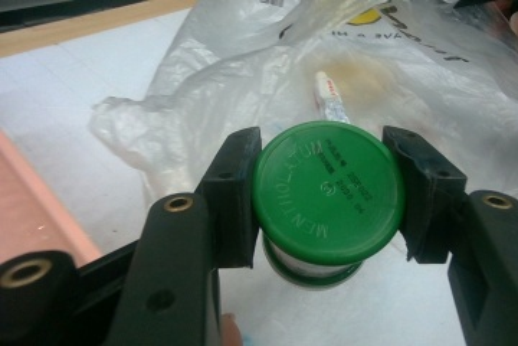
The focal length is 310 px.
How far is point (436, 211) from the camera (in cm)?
6.7
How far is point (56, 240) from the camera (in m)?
0.198
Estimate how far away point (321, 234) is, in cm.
6.8
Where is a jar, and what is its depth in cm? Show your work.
Location: (327, 191)
Endpoints: (255, 212), (400, 176)
Span in pixels = √((400 − 255)² + (212 − 176)²) = 149 px
Real span ≈ 3.5 cm
Depth = focal length × real span / span in pixels = 310 × 3.5 / 149 = 7.3 cm
